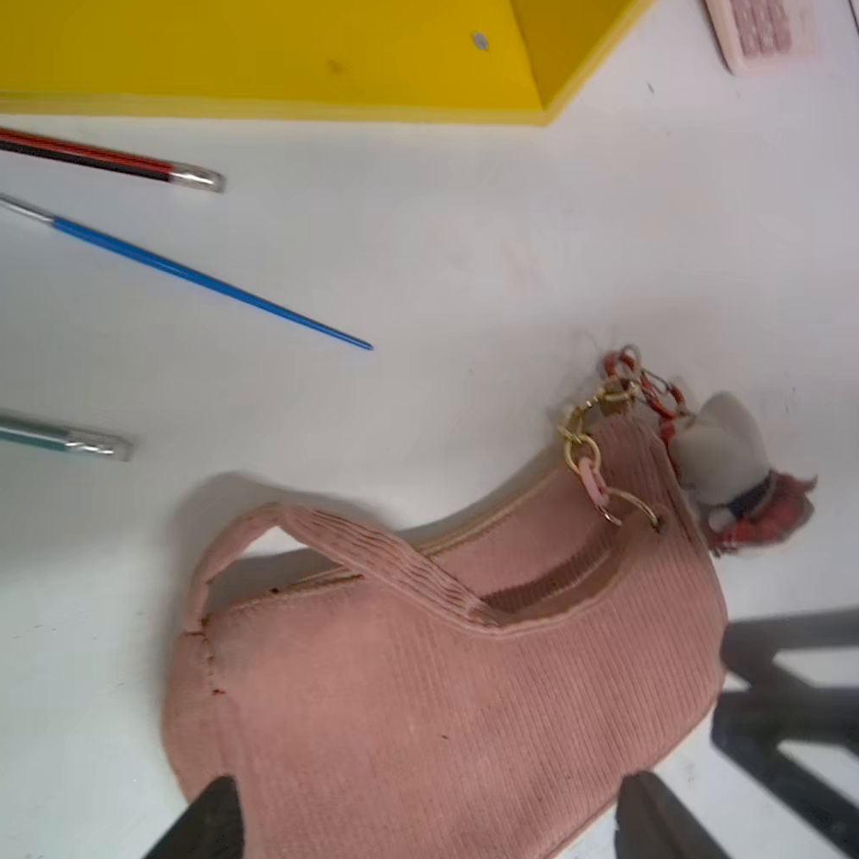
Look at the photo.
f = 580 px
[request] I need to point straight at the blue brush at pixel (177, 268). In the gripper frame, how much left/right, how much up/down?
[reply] The sideways and vertical offset from the gripper's axis to the blue brush at pixel (177, 268) is 10.4 cm to the left and 5.3 cm up.
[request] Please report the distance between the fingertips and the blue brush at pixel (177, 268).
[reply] The separation between the fingertips and the blue brush at pixel (177, 268) measures 21.3 cm.
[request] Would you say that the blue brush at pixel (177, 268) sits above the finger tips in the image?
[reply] Yes.
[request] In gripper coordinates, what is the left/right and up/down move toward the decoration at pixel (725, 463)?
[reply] The in-plane displacement from the gripper axis to the decoration at pixel (725, 463) amounts to 15.5 cm to the right and 4.7 cm down.
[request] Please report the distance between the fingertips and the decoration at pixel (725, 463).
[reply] The separation between the fingertips and the decoration at pixel (725, 463) measures 27.0 cm.
